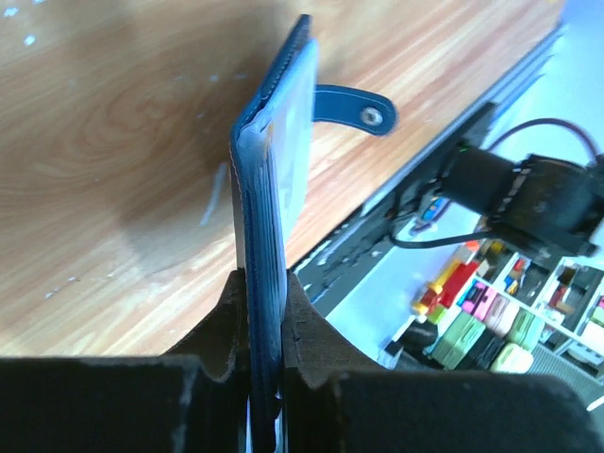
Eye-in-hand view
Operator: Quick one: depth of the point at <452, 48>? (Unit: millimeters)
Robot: 326
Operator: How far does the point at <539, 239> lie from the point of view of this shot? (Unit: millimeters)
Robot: 379
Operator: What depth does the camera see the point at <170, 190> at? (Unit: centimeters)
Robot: 17.1
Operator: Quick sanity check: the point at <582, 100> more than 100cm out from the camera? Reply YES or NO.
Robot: NO.
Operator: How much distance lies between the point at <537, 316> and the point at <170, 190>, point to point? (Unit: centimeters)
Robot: 449.0
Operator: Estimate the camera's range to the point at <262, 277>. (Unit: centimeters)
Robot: 9.0
